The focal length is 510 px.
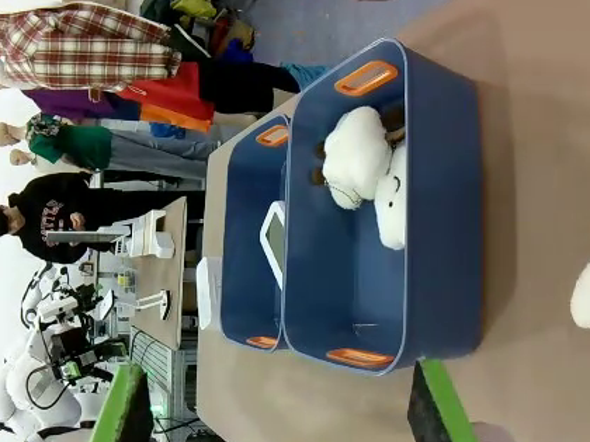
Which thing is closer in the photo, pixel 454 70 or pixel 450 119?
pixel 450 119

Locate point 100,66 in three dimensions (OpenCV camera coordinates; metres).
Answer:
(-0.668, -0.544, 1.624)

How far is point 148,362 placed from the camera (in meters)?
2.336

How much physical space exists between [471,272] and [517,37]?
208mm

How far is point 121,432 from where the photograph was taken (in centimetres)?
10.5

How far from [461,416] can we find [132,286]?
2862mm

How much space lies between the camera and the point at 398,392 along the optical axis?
49.2cm

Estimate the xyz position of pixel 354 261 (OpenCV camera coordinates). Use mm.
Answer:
(67, 45, 568)

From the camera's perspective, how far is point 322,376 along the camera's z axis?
0.623m

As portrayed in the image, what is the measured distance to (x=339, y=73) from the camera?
0.492 meters

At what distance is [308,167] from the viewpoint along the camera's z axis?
557 millimetres

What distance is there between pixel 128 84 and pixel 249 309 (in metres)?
1.318

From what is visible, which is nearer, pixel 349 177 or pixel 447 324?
pixel 447 324

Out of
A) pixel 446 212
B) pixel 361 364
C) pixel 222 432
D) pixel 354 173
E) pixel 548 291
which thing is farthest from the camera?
pixel 222 432

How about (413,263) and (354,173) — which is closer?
(413,263)

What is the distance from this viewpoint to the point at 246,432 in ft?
2.694

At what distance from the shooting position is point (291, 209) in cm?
54.0

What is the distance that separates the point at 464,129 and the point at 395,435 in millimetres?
309

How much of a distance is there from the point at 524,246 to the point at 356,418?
29.0 centimetres

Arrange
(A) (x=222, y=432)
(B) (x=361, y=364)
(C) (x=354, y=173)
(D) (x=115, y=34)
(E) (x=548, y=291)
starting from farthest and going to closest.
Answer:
(D) (x=115, y=34) > (A) (x=222, y=432) > (C) (x=354, y=173) > (B) (x=361, y=364) > (E) (x=548, y=291)

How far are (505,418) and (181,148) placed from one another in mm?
3302

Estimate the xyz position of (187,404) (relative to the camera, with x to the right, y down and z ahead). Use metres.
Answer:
(-0.436, 0.754, 1.958)

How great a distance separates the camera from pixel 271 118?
2.078 ft
